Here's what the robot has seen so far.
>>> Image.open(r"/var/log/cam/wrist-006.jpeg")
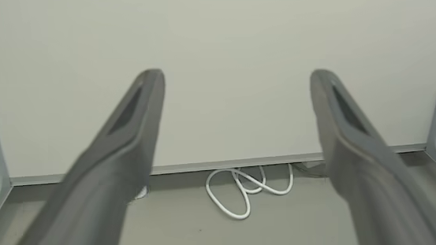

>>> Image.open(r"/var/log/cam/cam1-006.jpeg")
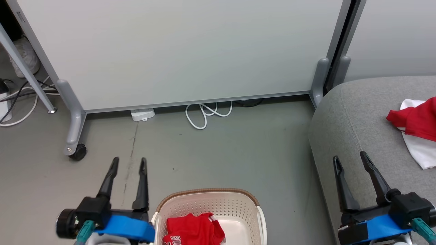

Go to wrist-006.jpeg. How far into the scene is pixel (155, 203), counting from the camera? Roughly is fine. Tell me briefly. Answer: 0.89 m or so.
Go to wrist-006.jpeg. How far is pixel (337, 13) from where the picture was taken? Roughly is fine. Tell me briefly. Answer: Roughly 0.72 m.
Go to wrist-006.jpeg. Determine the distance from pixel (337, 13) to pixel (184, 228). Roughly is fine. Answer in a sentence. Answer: I'd say 0.53 m.
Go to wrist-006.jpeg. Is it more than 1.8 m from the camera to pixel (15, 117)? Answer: No.
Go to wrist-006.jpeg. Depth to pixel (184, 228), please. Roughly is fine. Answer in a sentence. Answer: I'd say 0.83 m.
